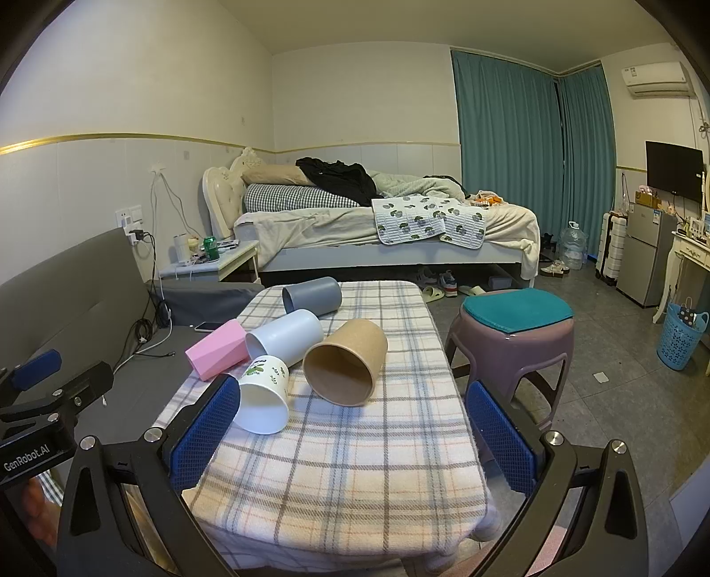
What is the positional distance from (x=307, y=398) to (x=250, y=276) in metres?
1.37

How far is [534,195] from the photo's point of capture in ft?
8.94

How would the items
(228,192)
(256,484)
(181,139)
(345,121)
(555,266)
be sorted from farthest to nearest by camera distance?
(345,121), (555,266), (228,192), (181,139), (256,484)

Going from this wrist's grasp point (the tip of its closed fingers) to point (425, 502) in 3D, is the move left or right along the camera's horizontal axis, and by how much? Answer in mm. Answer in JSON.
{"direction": "right", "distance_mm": 62}

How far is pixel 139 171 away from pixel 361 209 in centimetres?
126.0

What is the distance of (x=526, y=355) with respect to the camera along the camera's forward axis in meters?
0.49

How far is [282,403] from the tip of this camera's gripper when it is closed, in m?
0.17

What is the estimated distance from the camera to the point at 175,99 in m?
1.00

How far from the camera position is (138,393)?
0.57m

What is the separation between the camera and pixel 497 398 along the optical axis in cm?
8.4

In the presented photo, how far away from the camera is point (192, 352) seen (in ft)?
1.12

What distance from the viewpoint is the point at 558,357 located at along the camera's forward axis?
506 mm

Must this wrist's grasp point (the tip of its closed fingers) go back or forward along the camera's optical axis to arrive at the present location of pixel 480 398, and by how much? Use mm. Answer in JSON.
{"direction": "back", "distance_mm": 37}

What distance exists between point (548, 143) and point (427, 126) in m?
1.67

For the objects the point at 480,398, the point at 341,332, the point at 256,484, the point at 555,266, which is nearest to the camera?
the point at 480,398

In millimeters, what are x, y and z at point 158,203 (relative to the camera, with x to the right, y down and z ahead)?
(-994, -479, 1066)

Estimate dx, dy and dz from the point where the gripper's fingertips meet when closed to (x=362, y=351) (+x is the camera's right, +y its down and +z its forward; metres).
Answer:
(0.007, 0.021, 0.162)

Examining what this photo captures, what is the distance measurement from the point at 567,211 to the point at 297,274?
134.85 inches

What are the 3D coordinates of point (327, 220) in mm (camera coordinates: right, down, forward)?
(-161, -453, 1552)

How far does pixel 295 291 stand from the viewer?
488mm

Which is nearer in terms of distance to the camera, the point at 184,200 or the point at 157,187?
the point at 157,187

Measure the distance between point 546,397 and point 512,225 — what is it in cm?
114.7

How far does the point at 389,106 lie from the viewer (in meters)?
2.46

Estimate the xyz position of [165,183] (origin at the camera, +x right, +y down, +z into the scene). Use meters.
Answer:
(-0.998, -0.608, 1.095)

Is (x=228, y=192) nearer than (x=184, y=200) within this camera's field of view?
No

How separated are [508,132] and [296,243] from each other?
288.5 cm

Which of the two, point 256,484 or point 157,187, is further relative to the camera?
point 157,187
